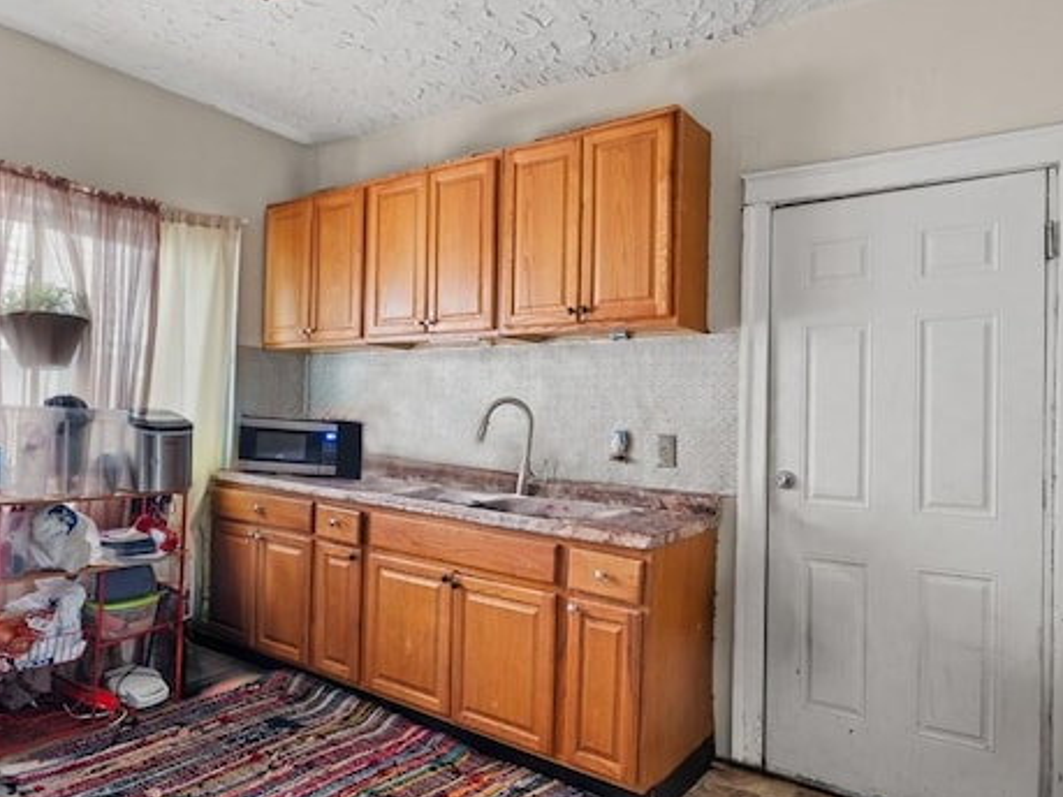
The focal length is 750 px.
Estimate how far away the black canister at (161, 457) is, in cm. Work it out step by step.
Opposite edges: (162, 410), (162, 494)
True size ≈ 32.8 cm
Size in pixels = 494 − 410 = 84 px
Depth = focal length × true size ÷ size in pixels = 750 × 32.8 ÷ 84 = 292.9 cm
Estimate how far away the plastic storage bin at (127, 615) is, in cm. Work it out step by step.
Opposite edges: (84, 620), (157, 612)
True size ≈ 28.1 cm
Size in pixels = √((157 − 84)² + (620 − 612)²) = 73 px
Depth = focal length × true size ÷ size in pixels = 750 × 28.1 ÷ 73 = 288.7 cm
